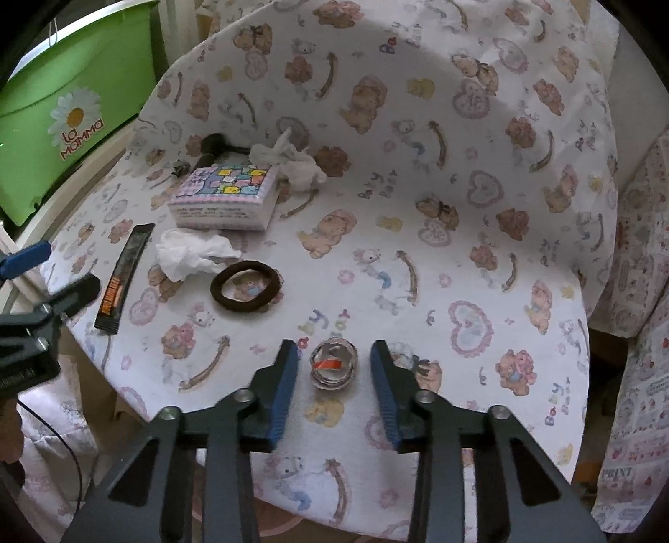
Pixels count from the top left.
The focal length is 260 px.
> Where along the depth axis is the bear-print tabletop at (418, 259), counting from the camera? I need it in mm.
Roughly 165mm
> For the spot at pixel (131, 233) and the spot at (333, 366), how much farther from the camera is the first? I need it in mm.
Roughly 54mm
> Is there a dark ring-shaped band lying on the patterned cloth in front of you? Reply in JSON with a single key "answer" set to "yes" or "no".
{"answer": "yes"}
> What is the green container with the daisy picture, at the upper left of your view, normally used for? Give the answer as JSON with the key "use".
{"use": "holding or storing things"}
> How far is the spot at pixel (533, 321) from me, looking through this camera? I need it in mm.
Roughly 140mm
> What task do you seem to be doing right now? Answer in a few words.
Picking up a small shiny object
